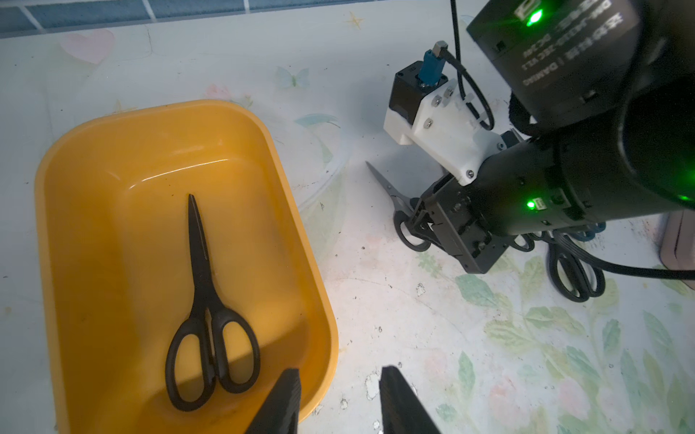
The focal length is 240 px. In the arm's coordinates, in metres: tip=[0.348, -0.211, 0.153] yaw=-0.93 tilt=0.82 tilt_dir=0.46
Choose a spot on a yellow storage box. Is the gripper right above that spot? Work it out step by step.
Yellow storage box: pixel (94, 157)
Going straight down, the gripper lands at: (313, 341)
Offset right in the picture ≈ -0.184 m
Offset up in the picture ≈ 0.133 m
Picture right, in the arm's axes = (cos(yaw), sin(yaw)) = (cos(-0.93), sin(-0.93)) = (0.598, -0.802)
Picture up, in the arm's axes = (-sin(yaw), cos(yaw)) = (0.802, 0.598)
Move = offset right × picture right + offset up × picture up = -0.184 × (0.598, -0.802) + 0.133 × (0.802, 0.598) = (-0.003, 0.227) m
Goal = tip + move = (0.348, -0.211) + (-0.003, 0.227) = (0.345, 0.016) m
Distance to move = √((-0.003)² + 0.227²) = 0.227 m
Lined up (within 0.02 m)? 0.227 ≥ 0.02, so no
